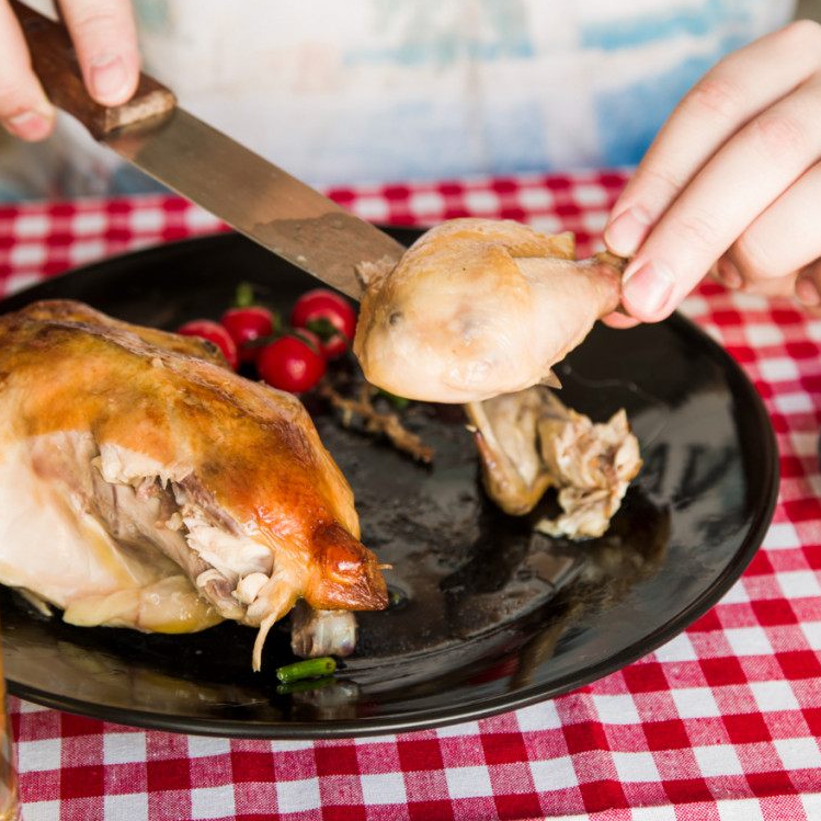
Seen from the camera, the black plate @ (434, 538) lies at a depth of 52.9 centimetres.
